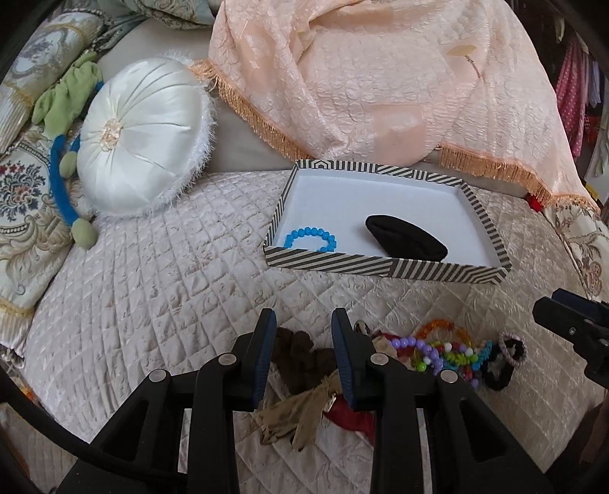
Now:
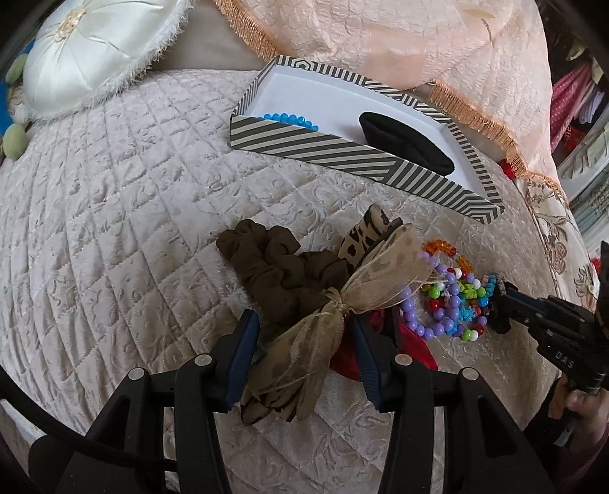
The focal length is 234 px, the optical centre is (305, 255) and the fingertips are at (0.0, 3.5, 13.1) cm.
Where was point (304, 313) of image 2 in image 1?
[306, 389]
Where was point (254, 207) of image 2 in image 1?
[286, 315]
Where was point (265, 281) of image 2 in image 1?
[288, 368]
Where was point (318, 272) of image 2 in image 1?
[321, 364]
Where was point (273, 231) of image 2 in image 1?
[295, 336]
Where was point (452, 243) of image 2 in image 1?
[453, 317]
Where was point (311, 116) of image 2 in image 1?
[328, 226]
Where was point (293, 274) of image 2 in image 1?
[306, 364]
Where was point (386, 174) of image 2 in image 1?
[389, 271]
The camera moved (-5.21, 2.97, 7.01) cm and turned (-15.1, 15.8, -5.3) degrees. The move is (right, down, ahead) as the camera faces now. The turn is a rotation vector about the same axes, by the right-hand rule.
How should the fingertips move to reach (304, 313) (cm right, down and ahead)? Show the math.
In image 1: (306, 389)
Lens distortion: large, but it mostly cancels out here
Corrected for the turn = (306, 389) rotated by (15.1, -15.8, 5.3) degrees = (234, 317)
Parallax in x = 234 − 304 = -70 px
Pixels from centre = 234 − 305 = -71 px
Depth = (focal length × move right − pixels from centre × move ahead) ÷ parallax = (234 × (-5.21) − (-71) × 7.01) ÷ (-70) = (-1219.14 − (-497.71)) ÷ (-70) = -721.43 ÷ (-70) = 10.3 cm
Right of the camera = (x − centre x) × depth ÷ focal length = (304 − 305) × 10.3 ÷ 234 = 0.0 cm
Down from the camera = (y − centre y) × depth ÷ focal length = (313 − 255) × 10.3 ÷ 234 = 2.6 cm
From the fingertips = (right, down, depth) − fingertips = (0.0, 2.6, 10.3) − (0.0, 3.5, 13.1) = (0.0, -0.9, -2.8) cm
Between the fingers? maybe
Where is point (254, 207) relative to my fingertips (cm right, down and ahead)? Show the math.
In image 1: (286, 315)
Lens distortion: too large to triangulate
Depth ≈ 16.6 cm
Right of the camera = (x − centre x) × depth ÷ focal length = (254 − 305) × 16.6 ÷ 234 = -3.6 cm
Down from the camera = (y − centre y) × depth ÷ focal length = (207 − 255) × 16.6 ÷ 234 = -3.4 cm
From the fingertips = (right, down, depth) − fingertips = (-3.6, -3.4, 16.6) − (0.0, 3.5, 13.1) = (-3.6, -6.9, 3.5) cm
Between the fingers? no
